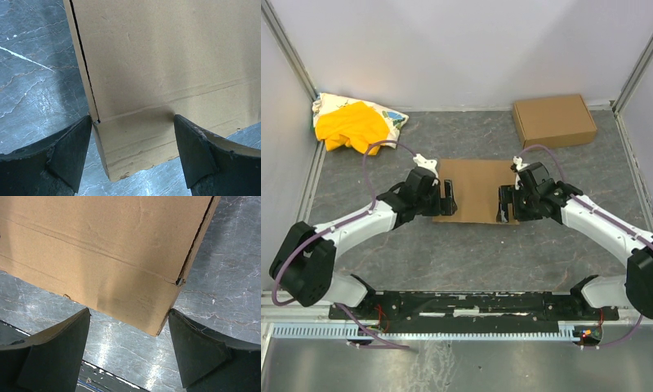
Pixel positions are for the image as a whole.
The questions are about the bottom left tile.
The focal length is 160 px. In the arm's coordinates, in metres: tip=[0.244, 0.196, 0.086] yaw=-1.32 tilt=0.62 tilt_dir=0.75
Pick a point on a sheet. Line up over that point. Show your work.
Sheet: at (102, 237)
Going straight down, the gripper lands at: (130, 310)
Error right in the picture ≈ -0.026 m
Error up in the picture ≈ 0.067 m
Picture right, in the arm's axes = (cos(yaw), sin(yaw)) = (cos(-1.32), sin(-1.32)) = (0.248, -0.969)
Picture up, in the arm's axes = (-sin(yaw), cos(yaw)) = (0.969, 0.248)
Move = error right × picture right + error up × picture up = -0.026 × (0.248, -0.969) + 0.067 × (0.969, 0.248) = (0.058, 0.042) m
Goal = tip + move = (0.244, 0.196) + (0.058, 0.042) = (0.302, 0.238) m
Distance to move = √(0.058² + 0.042²) = 0.072 m
Lined up before moving (within 0.02 m)? 0.072 ≥ 0.02, so no
